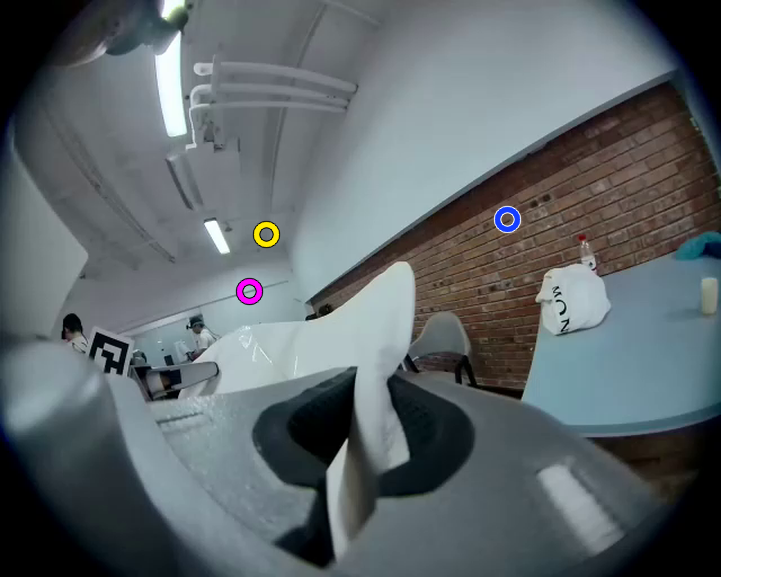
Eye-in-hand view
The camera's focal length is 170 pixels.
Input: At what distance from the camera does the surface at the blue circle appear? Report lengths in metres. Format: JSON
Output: {"estimate_m": 0.72}
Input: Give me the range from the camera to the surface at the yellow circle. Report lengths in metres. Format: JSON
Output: {"estimate_m": 3.57}
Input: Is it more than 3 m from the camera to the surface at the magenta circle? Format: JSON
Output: {"estimate": true}
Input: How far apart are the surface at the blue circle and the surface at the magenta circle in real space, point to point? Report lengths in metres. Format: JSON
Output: {"estimate_m": 4.78}
